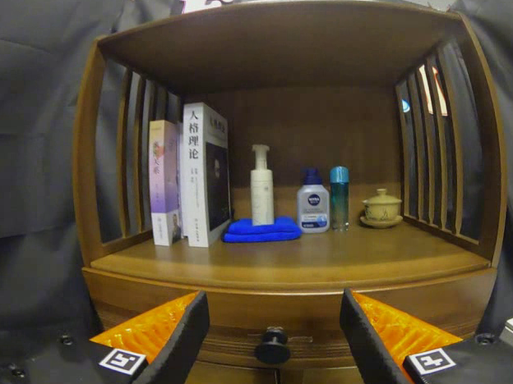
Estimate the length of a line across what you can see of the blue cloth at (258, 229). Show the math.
Real span ≈ 12.8 cm
Edge pixels: (225, 231), (299, 228)
Span in pixels = √((299 - 225)² + (231 - 228)²) = 74 px
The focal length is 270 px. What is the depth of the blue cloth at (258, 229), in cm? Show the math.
Depth = focal length · real span / span in pixels = 270 · 12.8 / 74 = 46.7 cm
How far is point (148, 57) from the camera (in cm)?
36.7
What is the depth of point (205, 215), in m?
0.418
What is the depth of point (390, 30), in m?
0.317
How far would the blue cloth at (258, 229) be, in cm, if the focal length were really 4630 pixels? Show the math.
Depth = focal length · real span / span in pixels = 4630 · 12.8 / 74 = 800.9 cm
